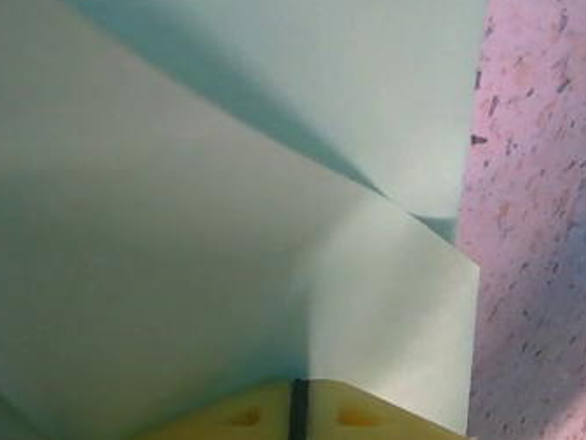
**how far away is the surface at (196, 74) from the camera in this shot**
6.2 cm

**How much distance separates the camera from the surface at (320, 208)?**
8.2 cm

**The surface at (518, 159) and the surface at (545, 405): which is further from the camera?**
the surface at (545, 405)

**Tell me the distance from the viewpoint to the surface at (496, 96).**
9.6 cm

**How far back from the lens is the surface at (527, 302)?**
13.5 cm

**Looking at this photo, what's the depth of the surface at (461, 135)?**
9.4 cm

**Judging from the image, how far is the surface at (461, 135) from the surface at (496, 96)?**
0.8 cm

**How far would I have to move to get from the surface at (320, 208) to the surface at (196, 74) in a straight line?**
2.6 cm

